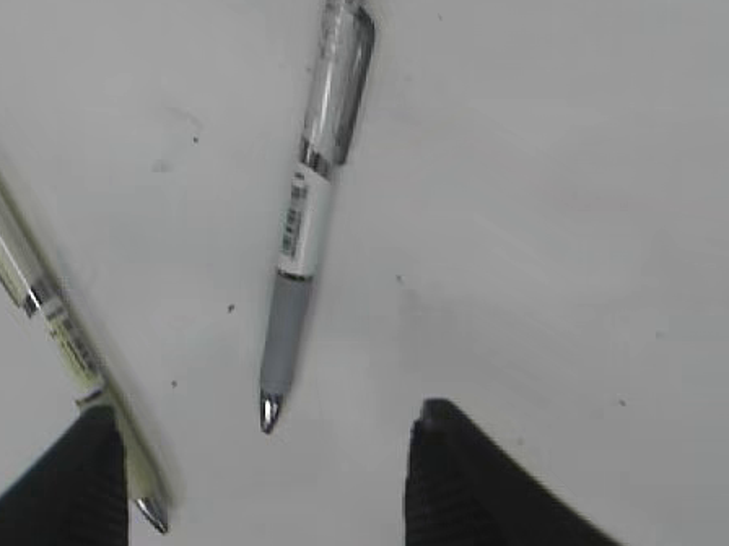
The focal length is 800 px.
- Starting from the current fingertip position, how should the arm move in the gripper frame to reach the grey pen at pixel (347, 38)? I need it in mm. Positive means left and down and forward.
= (-27, -36, 132)
